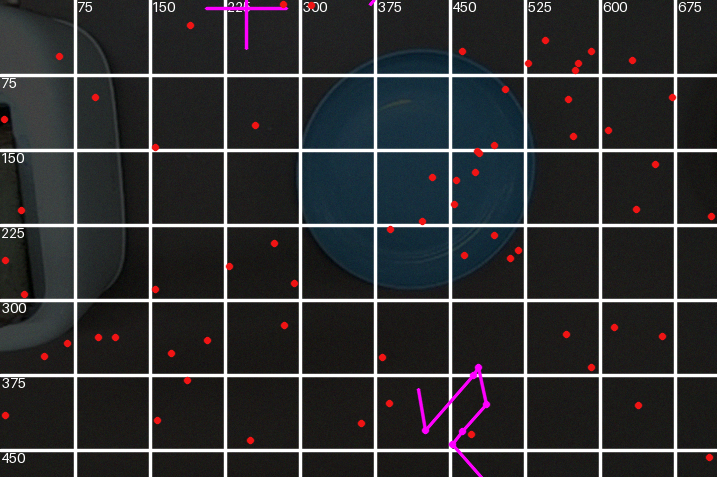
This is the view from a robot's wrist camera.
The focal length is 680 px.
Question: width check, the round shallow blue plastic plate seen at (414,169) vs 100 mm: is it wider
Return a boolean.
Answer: True

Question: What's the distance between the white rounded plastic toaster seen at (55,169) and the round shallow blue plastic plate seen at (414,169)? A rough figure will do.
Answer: Approx. 301 mm

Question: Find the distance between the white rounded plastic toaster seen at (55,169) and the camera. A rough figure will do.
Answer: Approx. 423 mm

